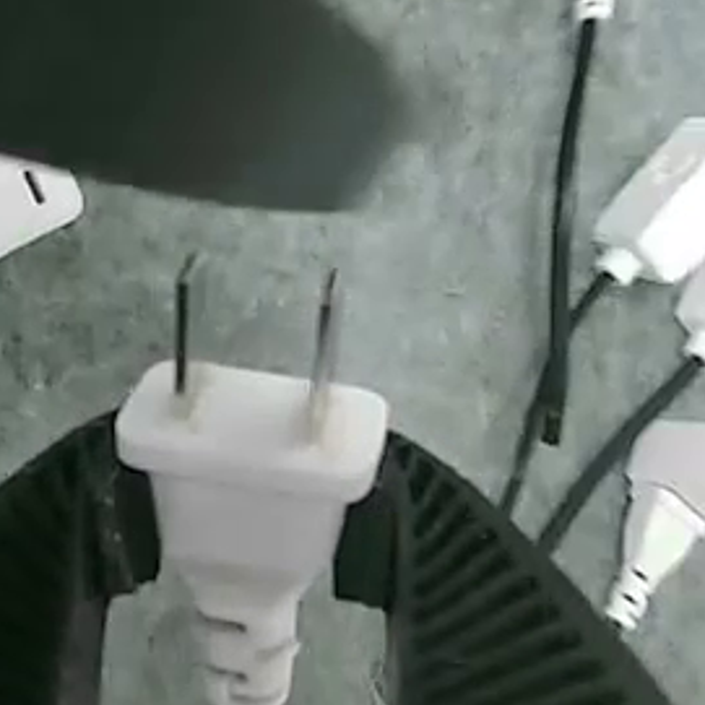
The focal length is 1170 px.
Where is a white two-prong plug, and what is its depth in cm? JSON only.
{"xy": [256, 461], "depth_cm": 11.5}
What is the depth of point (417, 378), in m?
0.30
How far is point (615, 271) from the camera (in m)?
0.33
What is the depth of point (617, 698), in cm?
8.8
